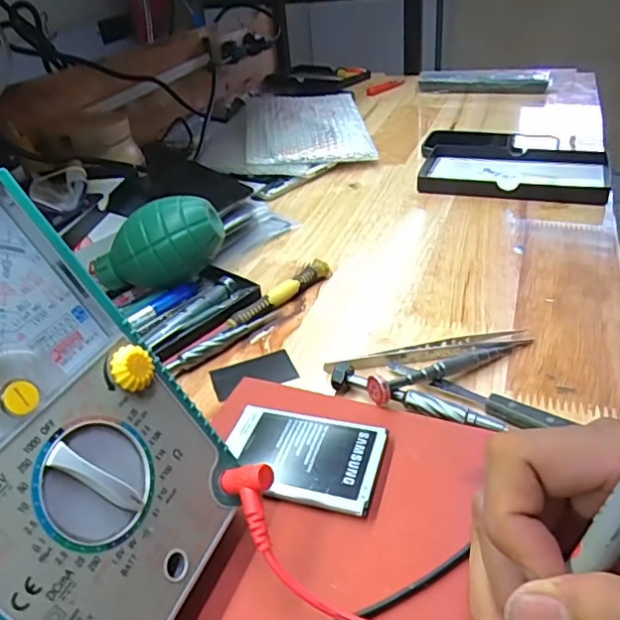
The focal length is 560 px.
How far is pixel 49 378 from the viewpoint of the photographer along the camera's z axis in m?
0.192

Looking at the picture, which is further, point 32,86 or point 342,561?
point 32,86

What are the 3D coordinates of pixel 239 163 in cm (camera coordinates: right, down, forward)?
(-7.9, -16.5, 62.7)

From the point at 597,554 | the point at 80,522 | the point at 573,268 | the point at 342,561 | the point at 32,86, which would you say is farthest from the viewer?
the point at 32,86

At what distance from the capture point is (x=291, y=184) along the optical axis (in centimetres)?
60.7

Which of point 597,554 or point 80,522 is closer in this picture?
point 597,554

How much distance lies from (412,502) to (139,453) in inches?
4.97

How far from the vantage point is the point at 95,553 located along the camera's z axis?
184 mm

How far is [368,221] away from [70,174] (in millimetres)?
273

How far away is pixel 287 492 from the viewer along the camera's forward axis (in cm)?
25.8

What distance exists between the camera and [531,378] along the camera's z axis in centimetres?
32.9

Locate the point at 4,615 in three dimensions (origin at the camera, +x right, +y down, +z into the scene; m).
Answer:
(-0.088, 0.088, 0.160)

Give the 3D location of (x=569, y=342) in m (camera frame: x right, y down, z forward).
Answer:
(0.166, 0.021, 0.355)

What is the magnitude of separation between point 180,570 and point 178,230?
0.777 ft

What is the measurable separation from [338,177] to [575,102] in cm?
55.5

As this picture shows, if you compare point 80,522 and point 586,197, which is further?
point 586,197

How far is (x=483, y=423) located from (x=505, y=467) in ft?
0.411

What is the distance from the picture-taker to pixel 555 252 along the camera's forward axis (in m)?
0.452

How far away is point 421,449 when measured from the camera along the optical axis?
0.281 meters

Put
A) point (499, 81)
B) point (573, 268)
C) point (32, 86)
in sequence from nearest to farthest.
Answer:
point (573, 268) → point (32, 86) → point (499, 81)

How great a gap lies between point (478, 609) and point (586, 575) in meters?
0.047

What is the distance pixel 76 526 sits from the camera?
0.602ft

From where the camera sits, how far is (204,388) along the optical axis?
344mm
